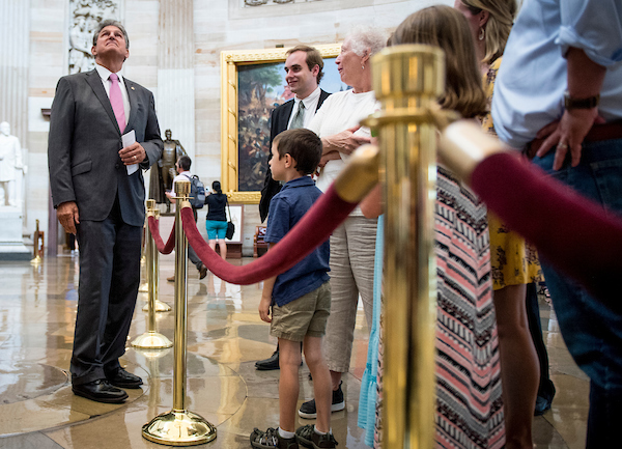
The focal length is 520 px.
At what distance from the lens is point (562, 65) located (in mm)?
1340

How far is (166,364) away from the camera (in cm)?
356

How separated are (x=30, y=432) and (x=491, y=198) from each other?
2393 mm

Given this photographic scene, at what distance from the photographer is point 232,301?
6.31 meters

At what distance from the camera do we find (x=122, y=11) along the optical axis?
15000 millimetres

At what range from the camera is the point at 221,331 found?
461 cm

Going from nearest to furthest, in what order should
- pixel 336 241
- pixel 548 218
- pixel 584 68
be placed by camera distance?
1. pixel 548 218
2. pixel 584 68
3. pixel 336 241

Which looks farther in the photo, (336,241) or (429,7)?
(336,241)

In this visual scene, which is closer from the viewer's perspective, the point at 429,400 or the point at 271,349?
the point at 429,400

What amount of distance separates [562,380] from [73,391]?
116 inches

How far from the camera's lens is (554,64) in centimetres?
136

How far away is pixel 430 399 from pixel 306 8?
1473 cm

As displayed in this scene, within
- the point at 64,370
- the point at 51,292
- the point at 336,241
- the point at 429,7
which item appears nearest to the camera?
the point at 429,7

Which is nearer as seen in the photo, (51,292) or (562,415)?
(562,415)

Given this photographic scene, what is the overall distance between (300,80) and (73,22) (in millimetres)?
14403

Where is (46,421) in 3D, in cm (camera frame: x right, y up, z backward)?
(-125, -93, -246)

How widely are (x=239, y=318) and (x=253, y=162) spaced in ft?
31.2

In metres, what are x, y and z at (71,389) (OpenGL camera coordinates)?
(-1.36, -0.93, -2.95)

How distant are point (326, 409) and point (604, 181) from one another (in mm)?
1418

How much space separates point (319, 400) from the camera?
2158 mm

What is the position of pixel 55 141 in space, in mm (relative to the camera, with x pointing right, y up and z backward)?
(-1453, 472, -2957)

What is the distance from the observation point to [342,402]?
107 inches

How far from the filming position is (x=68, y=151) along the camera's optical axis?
298 centimetres
